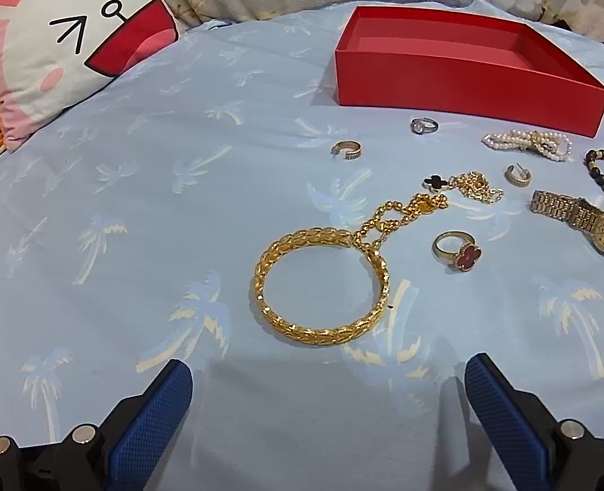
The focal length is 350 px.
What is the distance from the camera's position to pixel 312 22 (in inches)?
18.05

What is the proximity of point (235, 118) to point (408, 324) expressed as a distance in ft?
0.73

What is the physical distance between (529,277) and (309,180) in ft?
0.44

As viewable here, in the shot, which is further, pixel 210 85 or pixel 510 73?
pixel 210 85

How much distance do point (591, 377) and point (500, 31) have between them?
0.46 metres

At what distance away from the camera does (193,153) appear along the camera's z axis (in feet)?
0.80

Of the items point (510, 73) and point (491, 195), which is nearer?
point (491, 195)

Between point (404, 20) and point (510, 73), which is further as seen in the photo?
point (404, 20)

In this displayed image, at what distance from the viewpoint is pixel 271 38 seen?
1.402ft

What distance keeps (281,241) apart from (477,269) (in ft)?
0.31

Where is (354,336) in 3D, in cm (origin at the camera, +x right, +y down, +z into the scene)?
(2.0, 3.6, 13.2)

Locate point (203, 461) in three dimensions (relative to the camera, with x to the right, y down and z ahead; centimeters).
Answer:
(-3.7, 7.7, 10.4)

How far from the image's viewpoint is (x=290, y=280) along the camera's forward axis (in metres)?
0.16

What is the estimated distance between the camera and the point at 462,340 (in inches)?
4.86

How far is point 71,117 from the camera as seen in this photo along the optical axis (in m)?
0.39

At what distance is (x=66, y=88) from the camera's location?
39.3cm

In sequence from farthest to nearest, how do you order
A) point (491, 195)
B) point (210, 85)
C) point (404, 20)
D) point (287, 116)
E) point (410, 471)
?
1. point (404, 20)
2. point (210, 85)
3. point (287, 116)
4. point (491, 195)
5. point (410, 471)

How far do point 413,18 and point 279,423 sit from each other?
1.580 ft

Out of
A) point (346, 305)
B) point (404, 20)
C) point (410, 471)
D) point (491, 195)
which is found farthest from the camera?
point (404, 20)

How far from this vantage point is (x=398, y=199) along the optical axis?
0.18 m

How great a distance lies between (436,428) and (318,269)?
86 millimetres

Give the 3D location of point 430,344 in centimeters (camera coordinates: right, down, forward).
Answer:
(5.0, 3.8, 12.5)

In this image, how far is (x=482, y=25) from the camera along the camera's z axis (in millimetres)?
356
